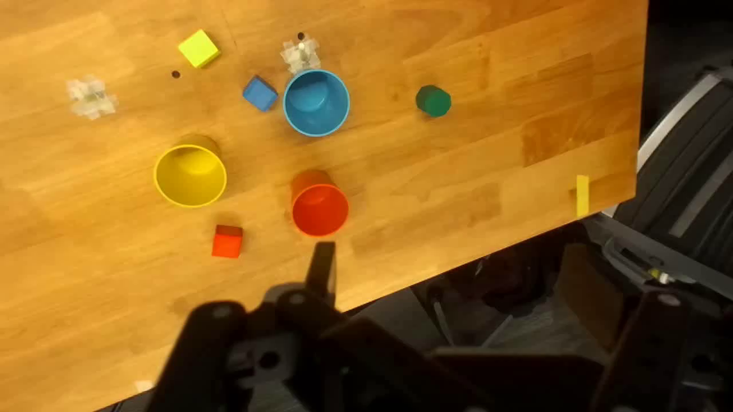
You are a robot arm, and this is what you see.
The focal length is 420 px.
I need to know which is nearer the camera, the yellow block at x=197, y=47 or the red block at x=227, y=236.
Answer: the yellow block
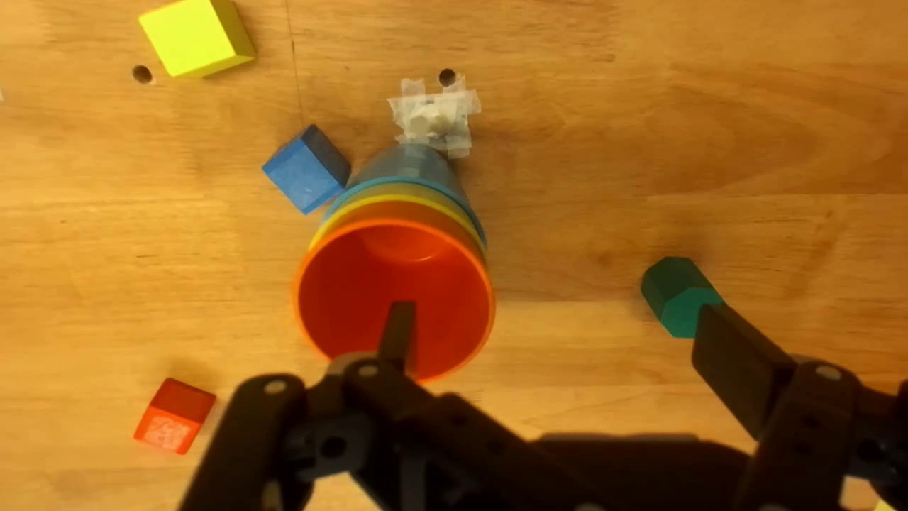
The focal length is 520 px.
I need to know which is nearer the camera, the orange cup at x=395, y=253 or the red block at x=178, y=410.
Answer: the orange cup
